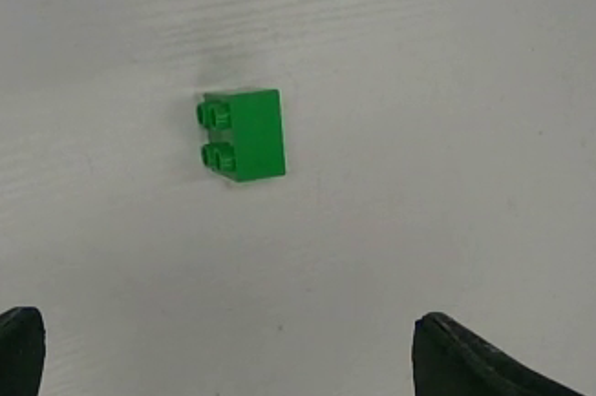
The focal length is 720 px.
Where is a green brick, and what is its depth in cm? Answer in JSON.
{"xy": [242, 123], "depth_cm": 25.2}
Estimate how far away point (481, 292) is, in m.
0.34
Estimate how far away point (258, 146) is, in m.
0.26
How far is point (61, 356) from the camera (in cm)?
27.8
